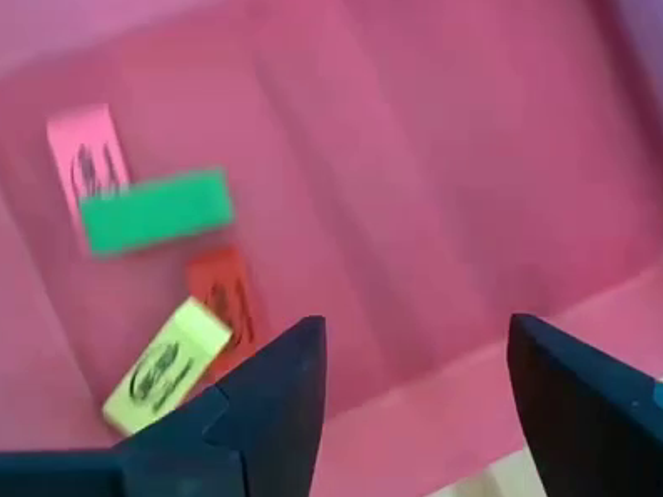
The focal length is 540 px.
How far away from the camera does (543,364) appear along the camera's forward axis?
8.7cm

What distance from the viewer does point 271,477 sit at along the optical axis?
67 millimetres

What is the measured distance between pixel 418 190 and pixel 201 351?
0.10 meters

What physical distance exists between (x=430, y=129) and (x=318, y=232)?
61 mm

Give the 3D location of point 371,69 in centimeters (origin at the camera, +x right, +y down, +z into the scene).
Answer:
(1.6, -7.1, 21.3)

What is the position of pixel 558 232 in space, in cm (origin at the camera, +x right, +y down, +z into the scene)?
(9.3, -0.7, 21.6)

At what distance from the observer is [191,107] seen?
209 millimetres

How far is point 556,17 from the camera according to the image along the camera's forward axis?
8.59 inches

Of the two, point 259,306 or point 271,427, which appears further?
point 259,306

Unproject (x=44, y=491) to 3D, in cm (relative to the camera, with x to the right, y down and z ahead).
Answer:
(-1.9, 1.6, 3.7)

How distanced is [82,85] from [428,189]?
13.6cm

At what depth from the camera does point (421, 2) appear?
0.21 m

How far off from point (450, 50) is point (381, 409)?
14.5 centimetres

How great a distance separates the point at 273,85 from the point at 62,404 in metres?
0.14

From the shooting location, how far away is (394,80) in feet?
0.70

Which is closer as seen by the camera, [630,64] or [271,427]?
[271,427]

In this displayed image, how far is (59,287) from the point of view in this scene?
205mm

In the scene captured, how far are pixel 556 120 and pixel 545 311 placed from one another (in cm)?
7.8

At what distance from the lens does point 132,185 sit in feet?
0.68

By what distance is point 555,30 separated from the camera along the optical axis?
218 millimetres
